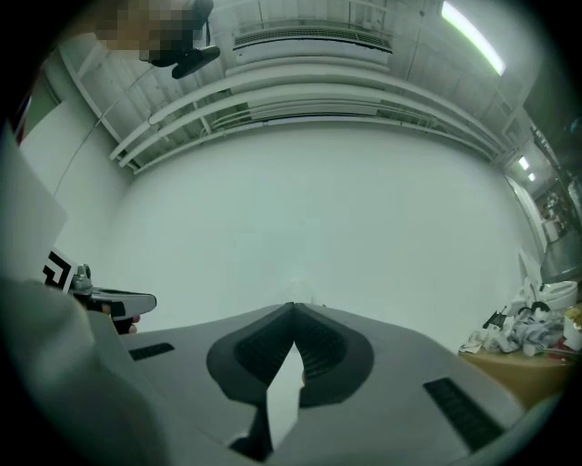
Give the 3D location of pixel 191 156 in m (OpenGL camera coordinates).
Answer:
(-1.050, 0.798, -1.152)

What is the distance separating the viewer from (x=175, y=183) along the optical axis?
39.46 inches

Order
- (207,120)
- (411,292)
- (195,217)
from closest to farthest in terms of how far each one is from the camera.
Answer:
(411,292) → (195,217) → (207,120)

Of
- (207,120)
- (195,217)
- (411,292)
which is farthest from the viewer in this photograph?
(207,120)

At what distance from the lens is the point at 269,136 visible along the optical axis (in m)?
1.091

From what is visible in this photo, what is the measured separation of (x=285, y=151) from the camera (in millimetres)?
962

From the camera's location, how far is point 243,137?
1136 mm

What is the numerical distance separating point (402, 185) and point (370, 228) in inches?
18.23

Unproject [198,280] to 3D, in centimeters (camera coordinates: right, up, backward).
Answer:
(-48.7, -25.8, -62.3)

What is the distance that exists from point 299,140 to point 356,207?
2.451 feet

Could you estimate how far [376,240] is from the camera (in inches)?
24.43

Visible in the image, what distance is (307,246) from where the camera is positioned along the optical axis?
0.642m

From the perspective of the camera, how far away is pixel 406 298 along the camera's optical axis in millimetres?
492

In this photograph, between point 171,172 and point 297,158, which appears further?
point 171,172

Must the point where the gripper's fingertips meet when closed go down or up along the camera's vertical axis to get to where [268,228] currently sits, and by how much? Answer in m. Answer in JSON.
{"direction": "up", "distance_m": 0.068}

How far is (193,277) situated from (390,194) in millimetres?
1244

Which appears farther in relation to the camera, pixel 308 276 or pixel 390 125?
pixel 390 125

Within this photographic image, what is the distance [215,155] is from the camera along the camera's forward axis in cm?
107.0

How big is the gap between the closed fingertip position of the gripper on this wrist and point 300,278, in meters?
0.502

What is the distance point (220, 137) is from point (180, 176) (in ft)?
1.903

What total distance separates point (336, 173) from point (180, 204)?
1151mm

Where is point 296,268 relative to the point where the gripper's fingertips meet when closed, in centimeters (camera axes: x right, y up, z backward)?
(3.2, -11.3, -49.6)

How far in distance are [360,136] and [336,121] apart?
0.333 meters

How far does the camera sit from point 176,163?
115.3 centimetres

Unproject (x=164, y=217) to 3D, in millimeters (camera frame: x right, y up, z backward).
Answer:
(-993, 109, -847)

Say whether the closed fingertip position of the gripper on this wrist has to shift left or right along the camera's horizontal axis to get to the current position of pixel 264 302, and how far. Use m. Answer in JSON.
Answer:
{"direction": "left", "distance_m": 0.110}

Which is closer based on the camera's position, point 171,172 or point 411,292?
point 411,292
